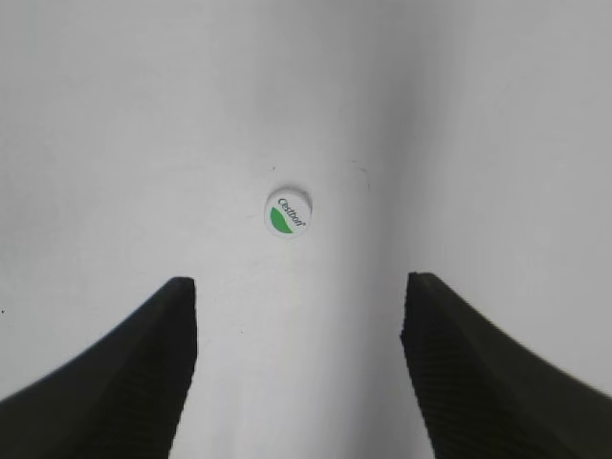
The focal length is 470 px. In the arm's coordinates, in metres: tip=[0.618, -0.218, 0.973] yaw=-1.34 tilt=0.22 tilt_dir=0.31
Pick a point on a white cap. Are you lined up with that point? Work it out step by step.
White cap: pixel (288, 207)
Spot straight below the gripper: (303, 195)
Error right in the picture ~ -0.009 m
Error up in the picture ~ -0.007 m
Picture right, in the arm's axes = (cos(yaw), sin(yaw)) = (cos(-1.34), sin(-1.34)) = (0.229, -0.973)
Picture up, in the arm's axes = (-sin(yaw), cos(yaw)) = (0.973, 0.229)
Move = error right * picture right + error up * picture up = -0.009 * (0.229, -0.973) + (-0.007) * (0.973, 0.229) = (-0.009, 0.007) m
Goal = tip + move = (0.618, -0.218) + (-0.009, 0.007) = (0.609, -0.211) m
Distance to move = sqrt((-0.009)**2 + 0.007**2) = 0.011 m
Lined up (within 0.02 m)? 0.011 < 0.02, so yes
